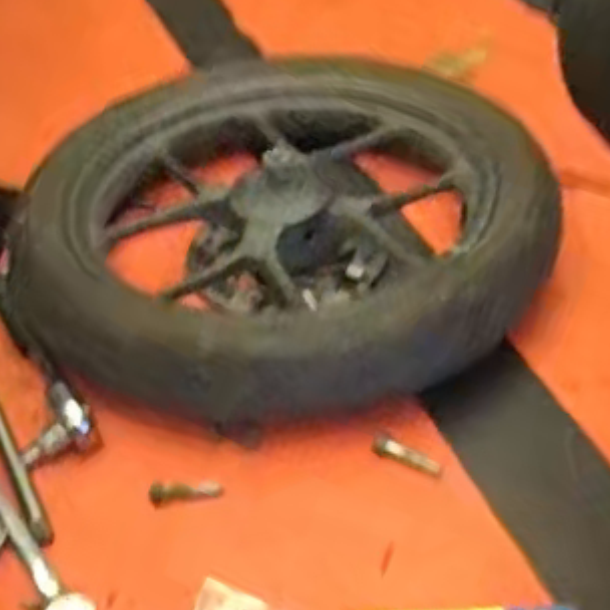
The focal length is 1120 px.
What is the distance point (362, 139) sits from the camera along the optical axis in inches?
44.84

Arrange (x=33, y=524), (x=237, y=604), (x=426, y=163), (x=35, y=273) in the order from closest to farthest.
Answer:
(x=237, y=604) → (x=33, y=524) → (x=35, y=273) → (x=426, y=163)

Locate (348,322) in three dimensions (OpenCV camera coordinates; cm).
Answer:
(3.2, 1.3, 83.8)

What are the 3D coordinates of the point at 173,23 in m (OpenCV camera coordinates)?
(-0.201, -0.430, 1.719)

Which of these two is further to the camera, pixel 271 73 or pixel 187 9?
pixel 187 9

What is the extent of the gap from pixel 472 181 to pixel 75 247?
0.36 metres

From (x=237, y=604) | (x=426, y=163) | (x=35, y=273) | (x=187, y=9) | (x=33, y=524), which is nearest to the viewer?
(x=237, y=604)

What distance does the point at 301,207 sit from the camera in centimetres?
100.0

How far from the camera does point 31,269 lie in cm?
98.8

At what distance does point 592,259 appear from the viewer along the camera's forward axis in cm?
98.3

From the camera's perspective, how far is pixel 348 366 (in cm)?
85.3

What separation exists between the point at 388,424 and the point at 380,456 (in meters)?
0.03

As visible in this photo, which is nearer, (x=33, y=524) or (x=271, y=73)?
(x=33, y=524)

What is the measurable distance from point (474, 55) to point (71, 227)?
0.67 m

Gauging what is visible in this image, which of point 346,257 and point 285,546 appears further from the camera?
point 346,257

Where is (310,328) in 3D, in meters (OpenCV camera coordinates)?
(0.004, 0.017, 0.836)

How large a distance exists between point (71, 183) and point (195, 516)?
36.5 cm

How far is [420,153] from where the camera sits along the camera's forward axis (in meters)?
1.13

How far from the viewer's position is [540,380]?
0.89m

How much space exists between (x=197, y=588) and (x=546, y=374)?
1.069 ft

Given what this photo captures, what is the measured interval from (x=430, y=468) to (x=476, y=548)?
7.4cm

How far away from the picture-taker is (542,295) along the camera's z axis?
0.95m

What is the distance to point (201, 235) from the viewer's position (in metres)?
1.07
